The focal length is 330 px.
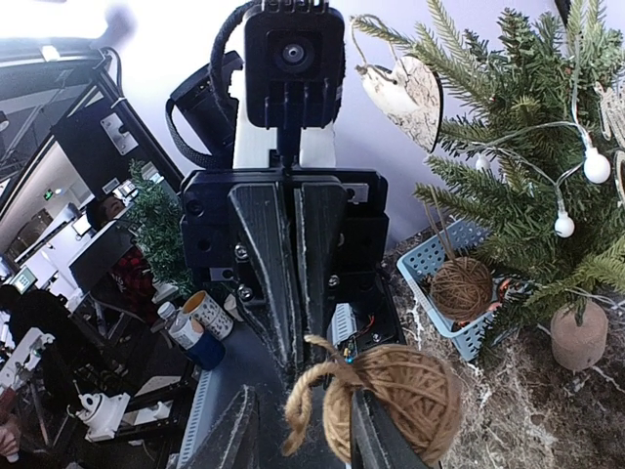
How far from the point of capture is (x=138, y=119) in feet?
2.127

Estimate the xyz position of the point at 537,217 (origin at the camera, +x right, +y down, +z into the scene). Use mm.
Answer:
(180, -14, 215)

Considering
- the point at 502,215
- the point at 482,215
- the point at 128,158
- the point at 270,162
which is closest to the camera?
the point at 270,162

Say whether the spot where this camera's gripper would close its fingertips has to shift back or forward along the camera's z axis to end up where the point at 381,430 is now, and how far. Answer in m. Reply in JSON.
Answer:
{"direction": "back", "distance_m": 0.025}

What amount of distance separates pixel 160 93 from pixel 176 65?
6.9 centimetres

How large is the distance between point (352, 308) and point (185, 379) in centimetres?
45.4

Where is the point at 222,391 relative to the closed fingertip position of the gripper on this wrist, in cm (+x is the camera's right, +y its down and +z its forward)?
(-17.9, 29.1, 57.3)

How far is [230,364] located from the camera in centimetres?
72.5

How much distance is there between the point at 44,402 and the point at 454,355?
10.389 ft

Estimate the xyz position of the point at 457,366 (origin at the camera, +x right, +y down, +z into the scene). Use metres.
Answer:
(0.220, 0.188, 0.419)

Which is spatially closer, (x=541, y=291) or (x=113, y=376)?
(x=541, y=291)

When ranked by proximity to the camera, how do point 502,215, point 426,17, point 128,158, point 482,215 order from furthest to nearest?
point 128,158 → point 426,17 → point 482,215 → point 502,215

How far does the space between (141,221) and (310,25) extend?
2.436 feet

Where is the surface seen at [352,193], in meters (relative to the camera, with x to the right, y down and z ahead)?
(0.024, -0.020, 0.165)

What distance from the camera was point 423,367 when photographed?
10.4 cm

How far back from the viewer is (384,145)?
2.263 ft

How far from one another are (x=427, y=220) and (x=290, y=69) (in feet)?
2.362

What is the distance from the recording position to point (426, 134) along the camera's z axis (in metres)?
0.226

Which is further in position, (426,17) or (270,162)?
(426,17)

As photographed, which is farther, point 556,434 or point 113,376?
point 113,376

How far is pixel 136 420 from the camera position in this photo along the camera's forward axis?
71.5cm

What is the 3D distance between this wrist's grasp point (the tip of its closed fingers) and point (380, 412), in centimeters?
2.7

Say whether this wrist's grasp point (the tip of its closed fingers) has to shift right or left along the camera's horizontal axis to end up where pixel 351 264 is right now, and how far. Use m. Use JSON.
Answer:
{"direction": "right", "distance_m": 0.024}

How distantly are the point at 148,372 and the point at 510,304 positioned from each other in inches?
117.24

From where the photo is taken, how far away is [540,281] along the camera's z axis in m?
0.183

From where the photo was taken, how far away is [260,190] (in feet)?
0.440

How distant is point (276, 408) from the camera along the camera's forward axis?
544 millimetres
